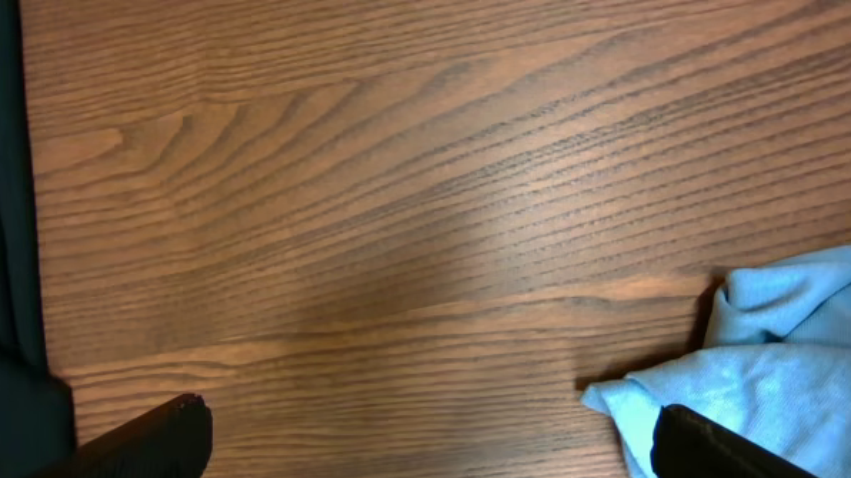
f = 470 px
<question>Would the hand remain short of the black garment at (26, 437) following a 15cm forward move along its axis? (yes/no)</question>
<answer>No</answer>
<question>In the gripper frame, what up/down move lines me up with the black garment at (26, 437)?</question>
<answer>Down by 116mm</answer>
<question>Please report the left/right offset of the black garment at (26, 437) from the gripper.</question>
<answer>Left by 212mm</answer>
